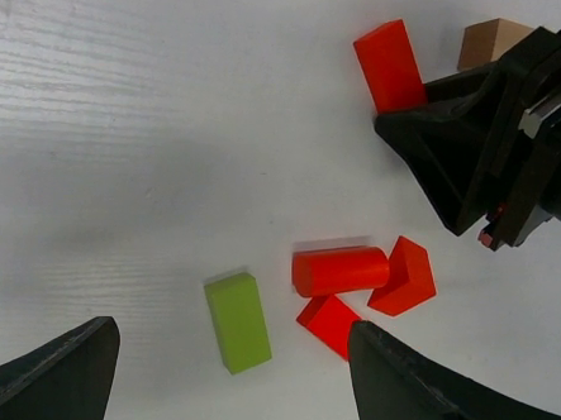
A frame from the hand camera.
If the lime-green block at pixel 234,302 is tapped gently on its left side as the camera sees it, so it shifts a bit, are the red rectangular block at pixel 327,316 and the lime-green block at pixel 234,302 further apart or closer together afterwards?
closer together
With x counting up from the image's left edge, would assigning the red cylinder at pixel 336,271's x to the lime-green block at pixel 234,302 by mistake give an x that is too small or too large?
too large
